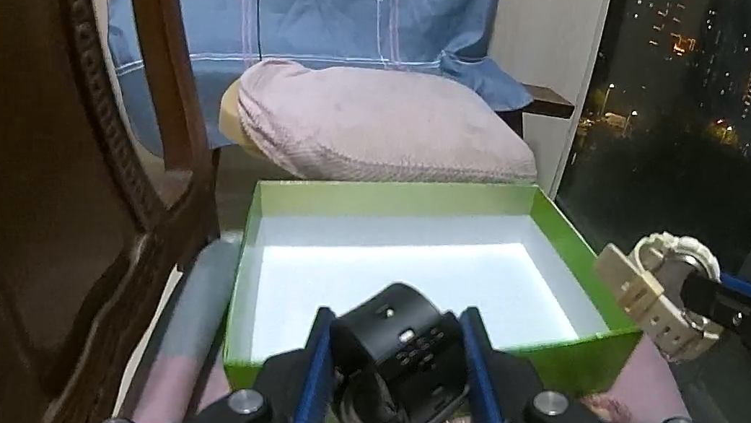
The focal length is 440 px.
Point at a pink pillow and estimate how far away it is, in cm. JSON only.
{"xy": [341, 123], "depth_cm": 50.1}
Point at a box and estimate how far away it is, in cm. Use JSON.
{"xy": [493, 247], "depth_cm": 44.9}
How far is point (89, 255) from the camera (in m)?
0.189
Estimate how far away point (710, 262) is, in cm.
17.6
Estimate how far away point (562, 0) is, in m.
1.056
